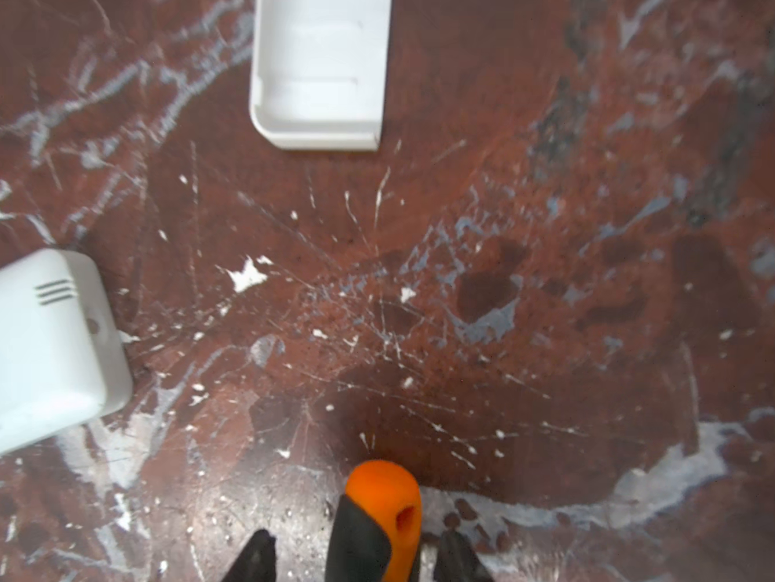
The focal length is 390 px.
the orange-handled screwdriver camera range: 99 millimetres
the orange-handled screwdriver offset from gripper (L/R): 6 millimetres to the right
